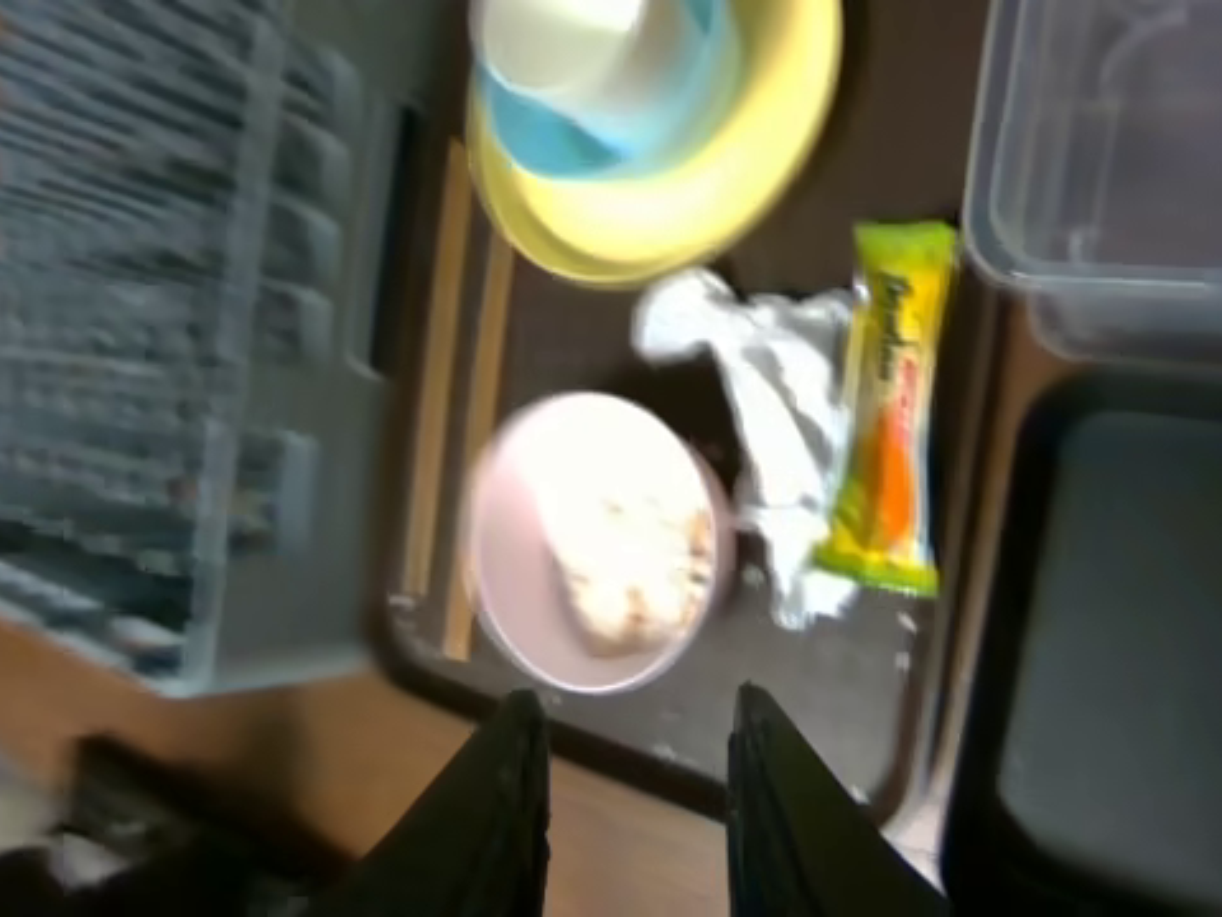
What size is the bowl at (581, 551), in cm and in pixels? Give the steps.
Physical span ≈ 12.3 cm
Edge pixels: (486, 447), (692, 638)
Span in pixels = √((692 − 486)² + (638 − 447)²) = 281 px
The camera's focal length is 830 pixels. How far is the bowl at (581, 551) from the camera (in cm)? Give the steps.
Distance from the camera = focal length × physical span ÷ span in pixels = 830 × 12.3 ÷ 281 = 36.3 cm
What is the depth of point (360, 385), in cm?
43.3
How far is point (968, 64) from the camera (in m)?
0.303
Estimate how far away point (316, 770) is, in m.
0.481
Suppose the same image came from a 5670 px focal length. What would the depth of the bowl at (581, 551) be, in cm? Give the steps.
Distance from the camera = focal length × physical span ÷ span in pixels = 5670 × 12.3 ÷ 281 = 248.2 cm
